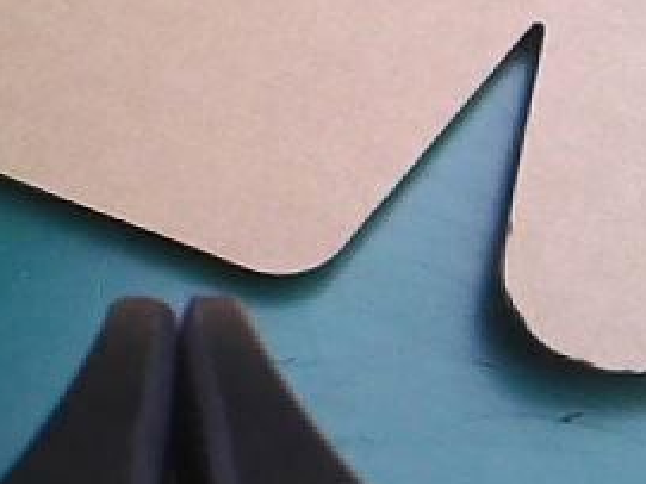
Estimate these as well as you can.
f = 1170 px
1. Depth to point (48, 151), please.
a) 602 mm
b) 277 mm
b
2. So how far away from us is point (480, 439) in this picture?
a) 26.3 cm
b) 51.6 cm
a
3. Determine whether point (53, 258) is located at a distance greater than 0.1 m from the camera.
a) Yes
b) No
a
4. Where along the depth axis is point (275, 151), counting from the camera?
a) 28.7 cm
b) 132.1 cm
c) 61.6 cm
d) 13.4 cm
a
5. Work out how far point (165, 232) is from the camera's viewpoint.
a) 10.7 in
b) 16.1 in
a
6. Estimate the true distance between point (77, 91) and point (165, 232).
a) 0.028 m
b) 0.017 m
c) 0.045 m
c
